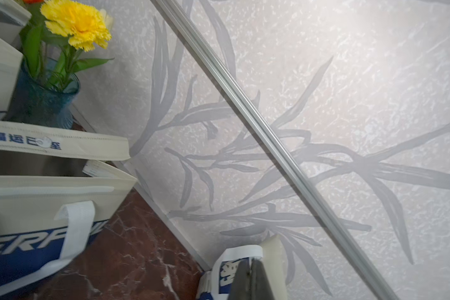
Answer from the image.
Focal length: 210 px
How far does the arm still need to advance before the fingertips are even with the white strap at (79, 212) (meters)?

0.12

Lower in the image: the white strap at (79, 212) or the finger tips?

the finger tips

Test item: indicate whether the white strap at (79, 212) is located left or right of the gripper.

left

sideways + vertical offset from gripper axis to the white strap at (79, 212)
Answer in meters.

0.20 to the left; 0.08 down

